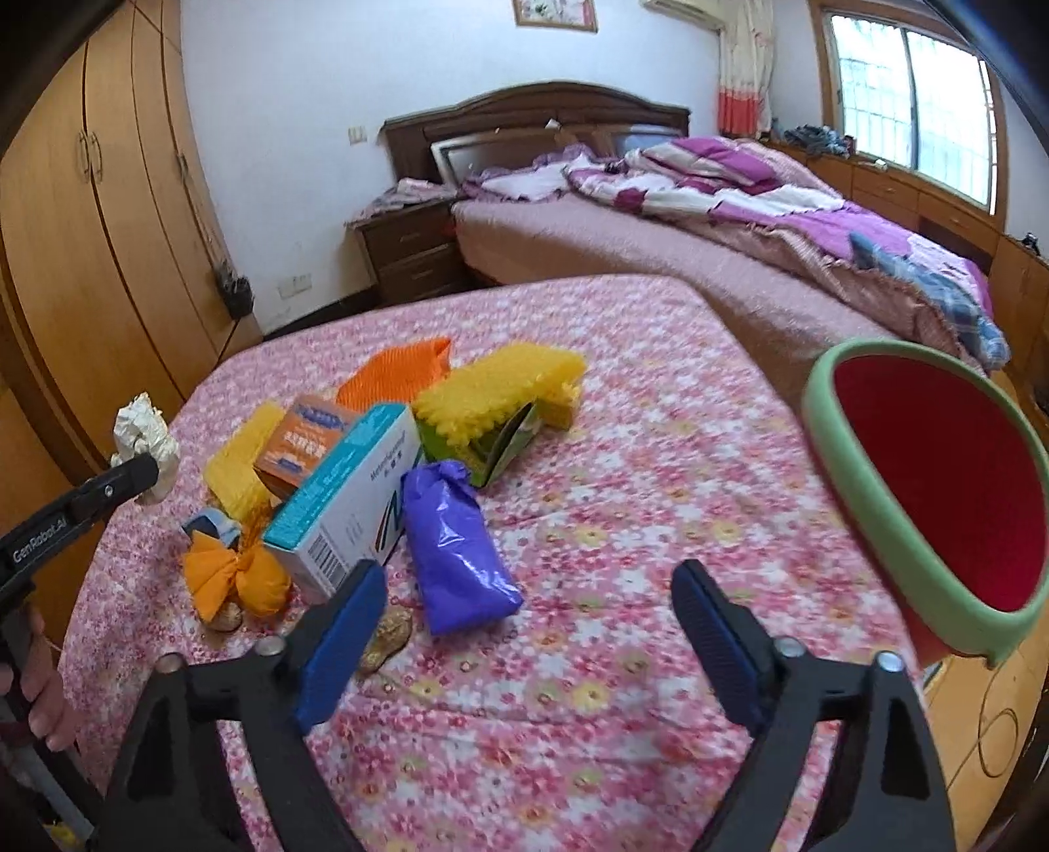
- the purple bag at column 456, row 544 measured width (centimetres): 3.3
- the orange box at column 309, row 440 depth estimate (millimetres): 168
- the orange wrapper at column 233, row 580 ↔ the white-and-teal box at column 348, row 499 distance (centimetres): 8.8
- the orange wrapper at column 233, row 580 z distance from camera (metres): 0.151
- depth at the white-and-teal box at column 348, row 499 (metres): 0.141
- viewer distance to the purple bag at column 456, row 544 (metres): 0.150
